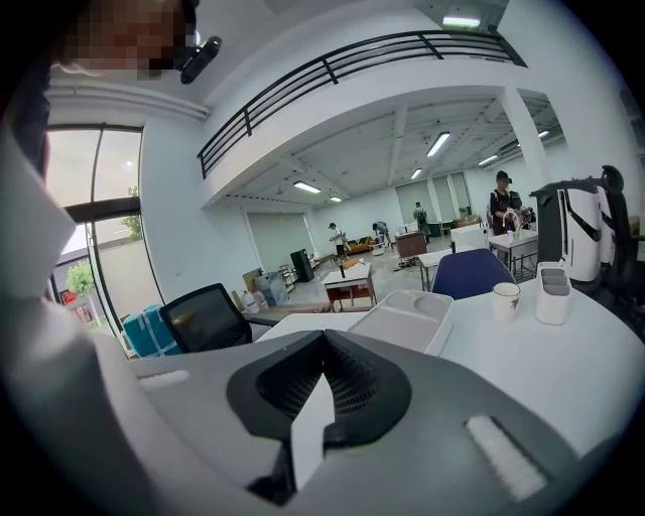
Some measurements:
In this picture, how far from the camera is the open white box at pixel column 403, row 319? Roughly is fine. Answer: 34 centimetres.
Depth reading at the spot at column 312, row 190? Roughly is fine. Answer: 370 centimetres.
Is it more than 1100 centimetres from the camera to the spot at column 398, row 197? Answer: No.
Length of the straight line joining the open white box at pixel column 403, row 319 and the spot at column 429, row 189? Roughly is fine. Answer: 591 centimetres.
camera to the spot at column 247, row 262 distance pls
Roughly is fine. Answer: 343 centimetres.
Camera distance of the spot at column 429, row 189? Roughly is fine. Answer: 447 centimetres.
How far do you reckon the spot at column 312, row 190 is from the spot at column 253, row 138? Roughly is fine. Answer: 209 centimetres.
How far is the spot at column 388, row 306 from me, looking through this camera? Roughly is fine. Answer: 42 centimetres.
